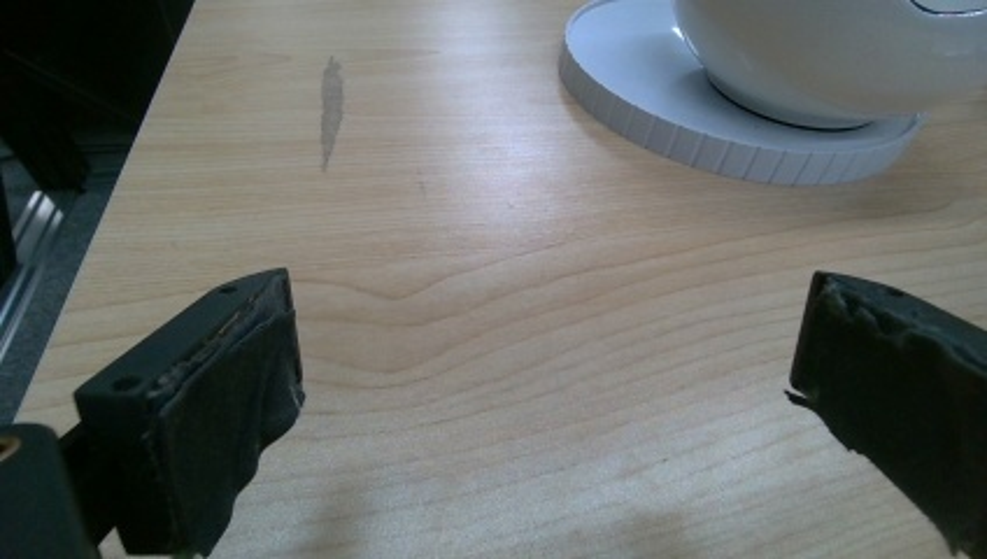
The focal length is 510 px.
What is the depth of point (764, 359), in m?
0.142
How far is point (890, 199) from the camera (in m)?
0.199
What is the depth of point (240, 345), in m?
0.070
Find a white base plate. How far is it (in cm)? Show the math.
Location: (632, 75)
Edge pixels: (566, 32), (875, 174)
Apparent span = sqrt((875 - 566)^2 + (174 - 32)^2) = 340 px
Real span: about 15.2 cm
Depth = focal length * real span / apparent span = 510 * 15.2 / 340 = 22.8 cm
